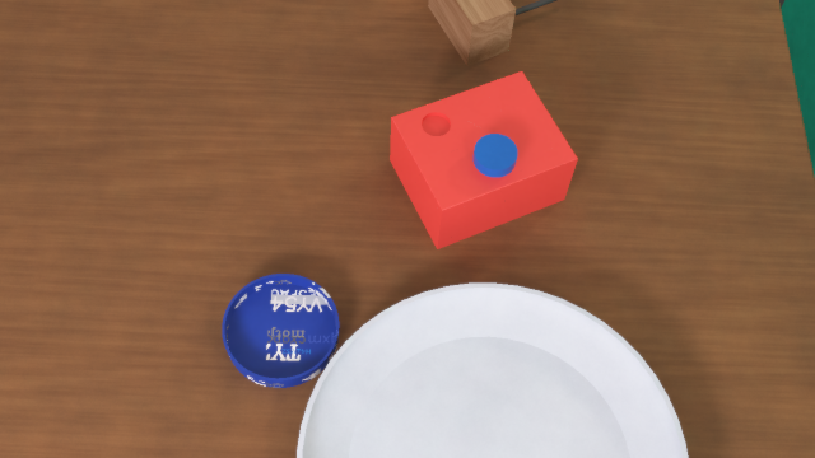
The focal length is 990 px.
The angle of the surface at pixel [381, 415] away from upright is 90°.
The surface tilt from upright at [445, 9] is 0°.
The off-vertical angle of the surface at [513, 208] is 0°.
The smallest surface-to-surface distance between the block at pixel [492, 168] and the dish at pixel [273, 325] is 0.08m.
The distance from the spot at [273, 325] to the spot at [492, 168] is 0.16m.
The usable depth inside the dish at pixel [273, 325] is 0.01m.
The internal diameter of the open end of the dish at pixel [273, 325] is 0.06m.
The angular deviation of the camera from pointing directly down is 29°.
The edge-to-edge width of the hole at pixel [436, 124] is 0.02m.
